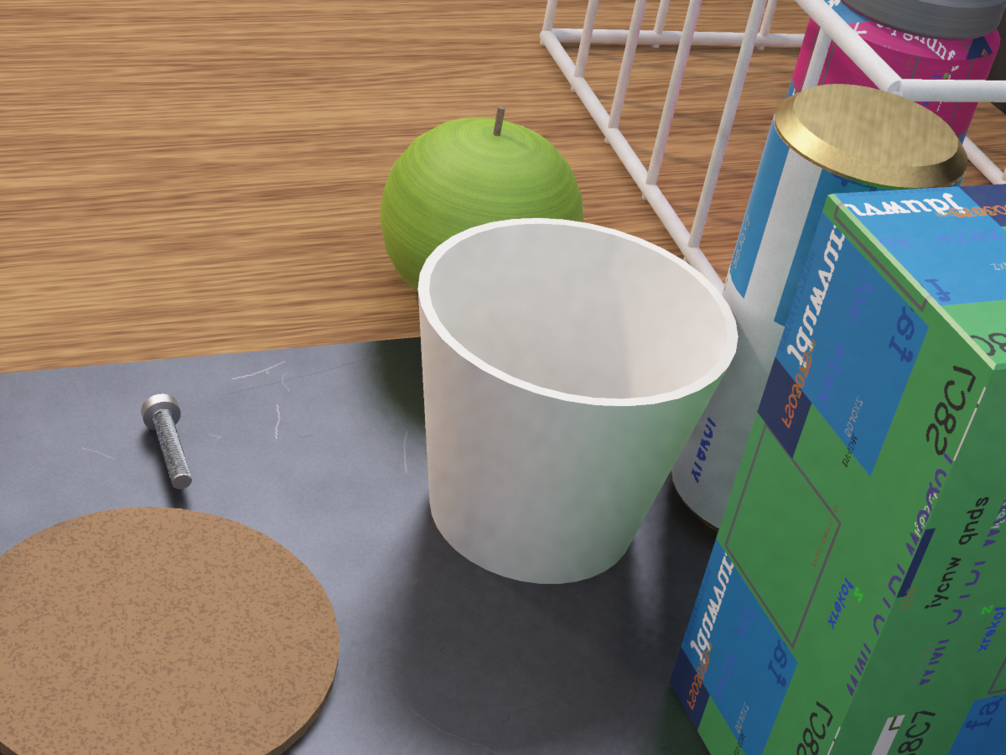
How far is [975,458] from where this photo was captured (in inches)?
12.42

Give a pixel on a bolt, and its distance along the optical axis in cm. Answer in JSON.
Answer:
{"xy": [164, 423], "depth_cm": 47.8}

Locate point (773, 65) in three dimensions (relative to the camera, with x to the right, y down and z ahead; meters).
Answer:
(0.132, -0.151, 0.778)

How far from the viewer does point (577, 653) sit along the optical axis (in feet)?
1.446

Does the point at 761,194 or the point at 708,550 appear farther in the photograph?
the point at 708,550

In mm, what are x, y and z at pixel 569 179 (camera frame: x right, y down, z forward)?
(23, -67, 542)

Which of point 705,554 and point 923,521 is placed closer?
point 923,521

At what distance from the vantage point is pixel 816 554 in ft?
1.190

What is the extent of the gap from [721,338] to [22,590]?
200 mm

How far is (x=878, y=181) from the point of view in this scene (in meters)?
0.410

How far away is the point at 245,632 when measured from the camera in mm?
422

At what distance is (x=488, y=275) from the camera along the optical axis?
0.472m

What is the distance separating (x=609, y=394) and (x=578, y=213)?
0.080m

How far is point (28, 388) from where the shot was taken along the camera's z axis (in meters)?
0.493

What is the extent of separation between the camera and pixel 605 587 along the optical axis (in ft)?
1.522

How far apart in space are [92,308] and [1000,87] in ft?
0.980

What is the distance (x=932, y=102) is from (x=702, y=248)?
0.360ft

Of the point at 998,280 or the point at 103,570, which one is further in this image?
the point at 103,570
